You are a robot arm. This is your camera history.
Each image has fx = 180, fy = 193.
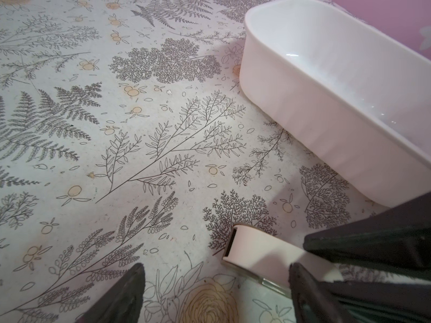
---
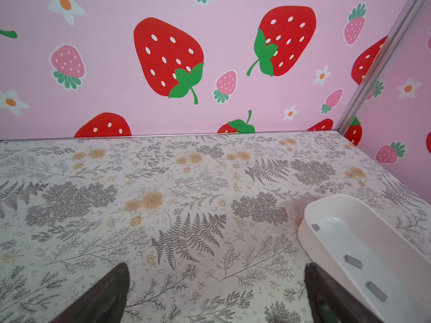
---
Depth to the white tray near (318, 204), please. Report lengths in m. about 0.361 m
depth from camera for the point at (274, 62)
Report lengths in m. about 0.572 m
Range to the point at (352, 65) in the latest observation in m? about 0.642 m
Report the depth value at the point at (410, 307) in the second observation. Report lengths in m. about 0.291 m
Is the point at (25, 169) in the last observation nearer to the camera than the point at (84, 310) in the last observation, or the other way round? the point at (84, 310) in the last observation
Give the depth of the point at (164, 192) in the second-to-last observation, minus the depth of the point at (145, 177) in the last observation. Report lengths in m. -0.300 m
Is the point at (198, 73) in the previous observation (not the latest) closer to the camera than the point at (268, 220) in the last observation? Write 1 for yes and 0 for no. 1
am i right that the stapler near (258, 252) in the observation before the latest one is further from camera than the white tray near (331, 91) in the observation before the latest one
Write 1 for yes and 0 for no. 0
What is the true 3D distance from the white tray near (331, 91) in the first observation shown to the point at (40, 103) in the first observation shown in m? about 0.250 m
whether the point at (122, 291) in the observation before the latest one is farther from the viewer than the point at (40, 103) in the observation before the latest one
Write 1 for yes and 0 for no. 0
